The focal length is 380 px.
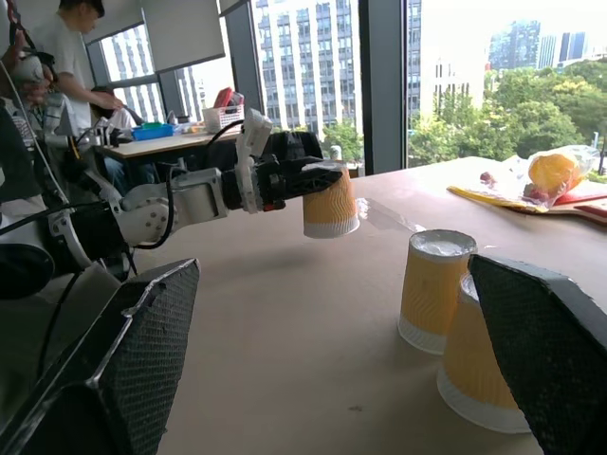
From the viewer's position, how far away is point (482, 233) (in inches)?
20.09

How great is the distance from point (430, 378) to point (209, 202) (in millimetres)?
292

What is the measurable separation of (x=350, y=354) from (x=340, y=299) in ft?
0.29

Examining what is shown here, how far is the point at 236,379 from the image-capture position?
303 mm

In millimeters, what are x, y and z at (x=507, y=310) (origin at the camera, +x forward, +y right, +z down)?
(85, 47, 18)

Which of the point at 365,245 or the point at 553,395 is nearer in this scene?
the point at 553,395

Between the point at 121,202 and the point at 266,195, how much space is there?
163 mm

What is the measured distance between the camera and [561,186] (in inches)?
21.23

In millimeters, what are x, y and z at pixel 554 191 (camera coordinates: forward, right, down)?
(544, 373, -57)

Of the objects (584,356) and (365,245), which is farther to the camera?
(365,245)

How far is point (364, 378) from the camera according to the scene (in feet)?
0.94

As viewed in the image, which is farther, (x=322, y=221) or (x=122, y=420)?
(x=322, y=221)

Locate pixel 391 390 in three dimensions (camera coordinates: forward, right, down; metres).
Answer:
(0.273, 0.068, 0.115)

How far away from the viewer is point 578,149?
0.57 metres

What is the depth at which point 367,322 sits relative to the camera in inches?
13.91

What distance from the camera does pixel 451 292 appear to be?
28.5 centimetres

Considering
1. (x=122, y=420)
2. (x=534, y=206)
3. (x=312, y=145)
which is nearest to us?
(x=122, y=420)

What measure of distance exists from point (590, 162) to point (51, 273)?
2.326 feet

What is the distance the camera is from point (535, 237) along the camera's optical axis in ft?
1.58

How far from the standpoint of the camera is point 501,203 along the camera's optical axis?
58.7 cm

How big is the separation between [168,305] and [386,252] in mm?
423

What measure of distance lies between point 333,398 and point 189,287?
0.21 m

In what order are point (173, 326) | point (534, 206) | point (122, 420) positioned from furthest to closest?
point (534, 206), point (173, 326), point (122, 420)
